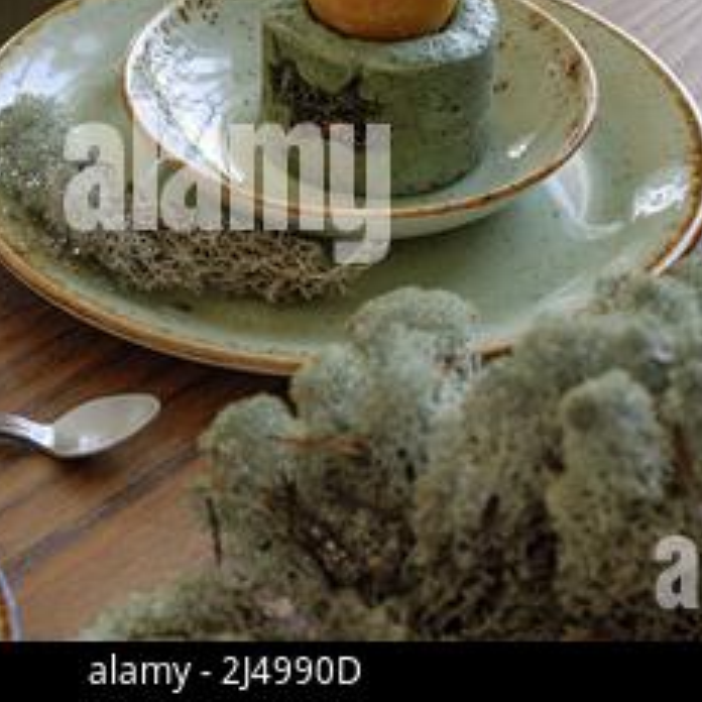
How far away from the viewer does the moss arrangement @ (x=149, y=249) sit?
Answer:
About 86.0 cm
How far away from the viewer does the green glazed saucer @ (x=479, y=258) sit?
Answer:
About 88.1 cm
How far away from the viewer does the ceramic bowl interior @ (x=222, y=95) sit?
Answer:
About 94.3 cm
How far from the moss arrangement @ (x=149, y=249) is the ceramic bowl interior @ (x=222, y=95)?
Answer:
About 9.5 cm
